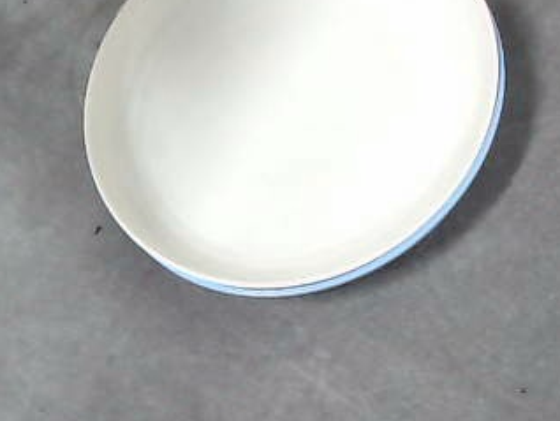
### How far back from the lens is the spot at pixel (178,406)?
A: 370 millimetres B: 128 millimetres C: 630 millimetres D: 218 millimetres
A

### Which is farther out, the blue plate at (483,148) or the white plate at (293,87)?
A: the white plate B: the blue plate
A

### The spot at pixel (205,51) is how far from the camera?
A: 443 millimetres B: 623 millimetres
A

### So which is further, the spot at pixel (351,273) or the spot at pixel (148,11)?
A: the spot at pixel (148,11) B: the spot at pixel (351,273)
A

